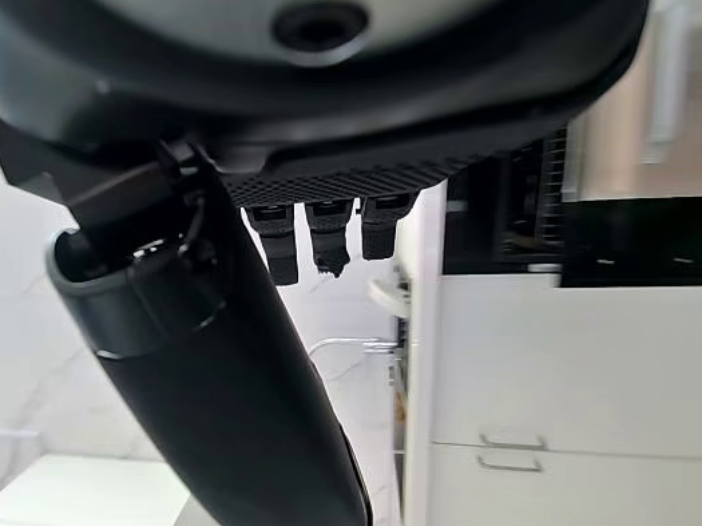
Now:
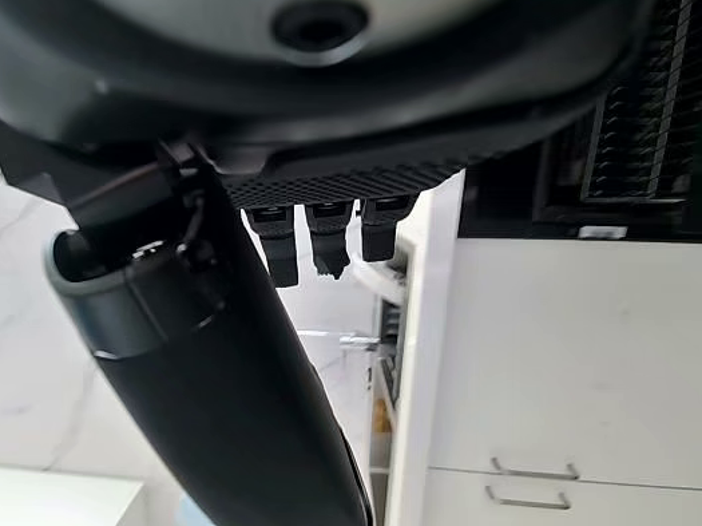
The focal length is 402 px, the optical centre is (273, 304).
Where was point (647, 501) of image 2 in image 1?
[603, 465]
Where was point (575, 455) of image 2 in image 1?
[542, 430]
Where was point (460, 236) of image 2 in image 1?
[443, 271]
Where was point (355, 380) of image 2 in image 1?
[377, 378]
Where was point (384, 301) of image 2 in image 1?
[398, 314]
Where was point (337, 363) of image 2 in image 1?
[361, 364]
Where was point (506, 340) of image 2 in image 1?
[483, 346]
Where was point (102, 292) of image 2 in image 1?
on the gripper
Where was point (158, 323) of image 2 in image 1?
on the gripper
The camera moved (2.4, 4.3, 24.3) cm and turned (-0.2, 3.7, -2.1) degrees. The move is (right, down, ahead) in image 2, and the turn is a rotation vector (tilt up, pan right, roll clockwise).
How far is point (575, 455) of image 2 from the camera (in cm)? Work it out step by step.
Same point in image 1: (542, 430)
Lens distortion: small
With the camera's turn undone = (542, 430) rotated by (0.2, -3.7, 2.1) degrees = (501, 432)
Parallax in x = 501 - 575 = -74 px
Pixels from centre = 501 - 273 = 228 px
Depth = (focal length * move right - pixels from centre * move ahead) / parallax = (402 * 2.4 - 228 * 24.3) / (-74) = (964.8 - 5540.4) / (-74) = -4575.6 / (-74) = 61.8 cm
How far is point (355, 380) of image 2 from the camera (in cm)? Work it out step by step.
Same point in image 1: (377, 378)
Lens distortion: small
With the camera's turn undone = (377, 378) rotated by (0.2, -3.7, 2.1) degrees = (347, 379)
Parallax in x = 347 - 355 = -8 px, too small to triangulate
Estimated depth ~ 117.3 cm
